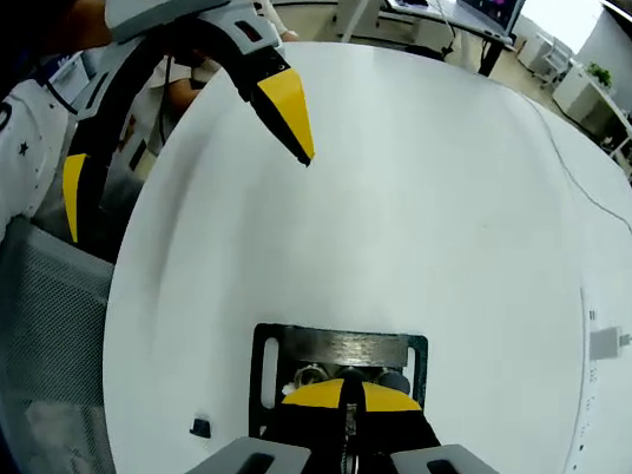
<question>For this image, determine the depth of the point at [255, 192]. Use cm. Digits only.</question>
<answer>23.5</answer>
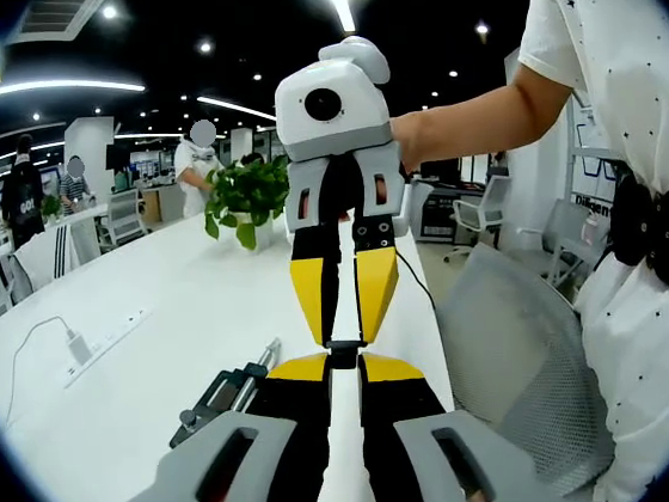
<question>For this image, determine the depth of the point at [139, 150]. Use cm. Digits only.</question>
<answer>462.9</answer>
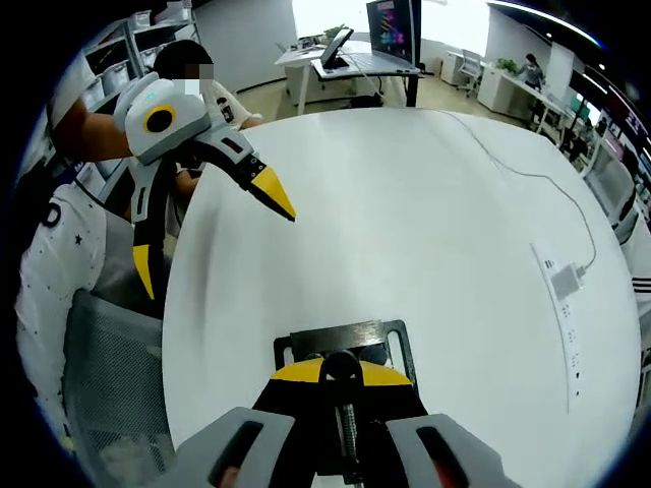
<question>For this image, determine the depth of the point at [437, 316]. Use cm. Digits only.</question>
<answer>20.8</answer>
